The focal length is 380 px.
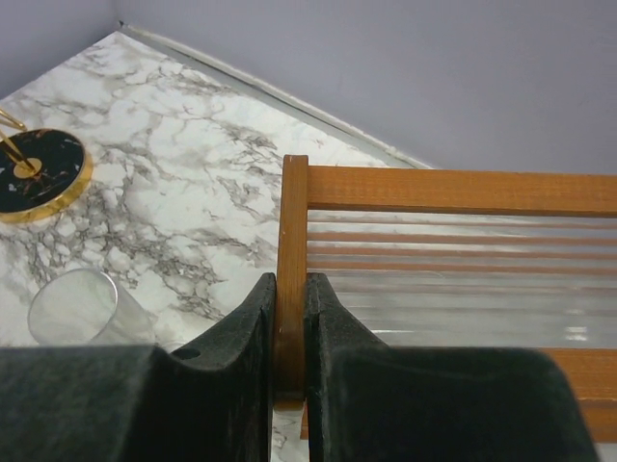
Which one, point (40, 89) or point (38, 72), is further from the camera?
point (38, 72)

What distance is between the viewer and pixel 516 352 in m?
0.034

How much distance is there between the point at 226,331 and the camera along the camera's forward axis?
0.289ft

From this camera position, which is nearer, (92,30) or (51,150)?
(51,150)

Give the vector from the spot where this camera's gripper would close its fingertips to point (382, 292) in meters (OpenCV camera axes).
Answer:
(0.039, 0.009, 0.023)

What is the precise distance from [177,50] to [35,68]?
25.5 cm

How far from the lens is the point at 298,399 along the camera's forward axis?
0.389ft

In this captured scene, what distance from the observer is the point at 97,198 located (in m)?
0.523

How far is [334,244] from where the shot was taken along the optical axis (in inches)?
6.82

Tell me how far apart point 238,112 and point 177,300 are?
1.078 ft

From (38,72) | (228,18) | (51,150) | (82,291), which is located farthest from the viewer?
(38,72)

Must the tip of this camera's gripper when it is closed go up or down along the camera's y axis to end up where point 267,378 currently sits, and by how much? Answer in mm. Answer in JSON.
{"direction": "down", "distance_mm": 20}

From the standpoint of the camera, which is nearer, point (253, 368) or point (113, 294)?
point (253, 368)

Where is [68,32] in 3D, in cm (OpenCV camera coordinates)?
(-45.0, -37.4, 69.8)

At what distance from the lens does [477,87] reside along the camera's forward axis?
0.455 meters

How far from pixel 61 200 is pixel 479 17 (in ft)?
1.832

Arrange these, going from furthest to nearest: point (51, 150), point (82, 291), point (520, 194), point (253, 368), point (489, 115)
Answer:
point (51, 150) → point (489, 115) → point (82, 291) → point (520, 194) → point (253, 368)

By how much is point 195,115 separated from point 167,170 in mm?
118

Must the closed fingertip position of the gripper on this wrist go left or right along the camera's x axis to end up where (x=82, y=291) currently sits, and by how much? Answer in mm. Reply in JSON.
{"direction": "left", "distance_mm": 143}

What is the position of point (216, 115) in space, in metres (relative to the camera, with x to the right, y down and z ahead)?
(-0.152, -0.191, 0.615)

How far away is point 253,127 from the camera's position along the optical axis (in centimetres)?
60.3

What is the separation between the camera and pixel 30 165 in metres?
0.507

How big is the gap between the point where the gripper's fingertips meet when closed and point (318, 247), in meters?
0.025

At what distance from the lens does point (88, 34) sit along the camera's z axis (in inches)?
28.78

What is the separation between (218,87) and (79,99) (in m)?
0.229

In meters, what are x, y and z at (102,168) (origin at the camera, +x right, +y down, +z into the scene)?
(-0.303, -0.093, 0.550)

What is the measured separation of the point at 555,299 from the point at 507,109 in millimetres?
347
